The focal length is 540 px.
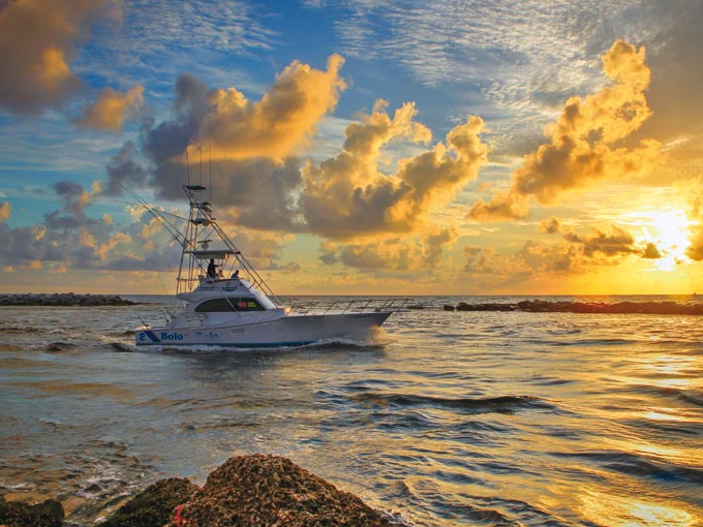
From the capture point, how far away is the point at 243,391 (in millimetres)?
14477

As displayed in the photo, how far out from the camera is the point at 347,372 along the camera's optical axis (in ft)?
57.5

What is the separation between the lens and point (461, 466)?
297 inches

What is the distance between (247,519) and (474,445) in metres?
5.68

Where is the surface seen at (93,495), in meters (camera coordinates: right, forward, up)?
(-3.16, 6.80, -2.86)

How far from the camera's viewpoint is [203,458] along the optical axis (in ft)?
26.9

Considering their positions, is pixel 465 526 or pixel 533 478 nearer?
pixel 465 526

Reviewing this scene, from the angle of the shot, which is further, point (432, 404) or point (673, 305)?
point (673, 305)

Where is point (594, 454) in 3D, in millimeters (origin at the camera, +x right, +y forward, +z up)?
(3716, 8036, -2915)

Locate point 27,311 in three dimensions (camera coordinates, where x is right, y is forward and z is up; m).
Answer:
(-37.69, 65.16, -5.65)

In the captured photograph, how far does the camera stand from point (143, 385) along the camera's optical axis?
15643 mm

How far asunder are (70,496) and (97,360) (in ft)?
55.2

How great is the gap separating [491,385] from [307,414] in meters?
5.71

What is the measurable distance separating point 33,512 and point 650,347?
2594cm

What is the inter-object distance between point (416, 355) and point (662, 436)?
13454mm

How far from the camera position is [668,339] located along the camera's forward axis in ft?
91.8

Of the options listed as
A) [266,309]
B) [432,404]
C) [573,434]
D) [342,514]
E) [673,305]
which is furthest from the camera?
[673,305]

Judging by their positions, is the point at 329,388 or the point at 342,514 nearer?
the point at 342,514

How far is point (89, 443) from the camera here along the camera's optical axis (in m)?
9.32

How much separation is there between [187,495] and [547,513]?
3802mm

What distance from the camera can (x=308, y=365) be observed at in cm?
1914

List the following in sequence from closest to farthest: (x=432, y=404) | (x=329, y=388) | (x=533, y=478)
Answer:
(x=533, y=478), (x=432, y=404), (x=329, y=388)

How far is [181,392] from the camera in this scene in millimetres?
14494
